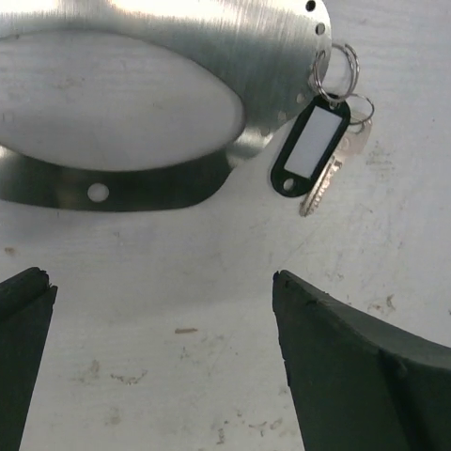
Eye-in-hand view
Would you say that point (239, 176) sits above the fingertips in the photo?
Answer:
yes
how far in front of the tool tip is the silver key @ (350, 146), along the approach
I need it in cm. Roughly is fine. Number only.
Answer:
7
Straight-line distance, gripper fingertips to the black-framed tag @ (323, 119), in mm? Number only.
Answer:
102
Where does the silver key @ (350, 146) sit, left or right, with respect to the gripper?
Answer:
right
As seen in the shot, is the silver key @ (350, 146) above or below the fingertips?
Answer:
above
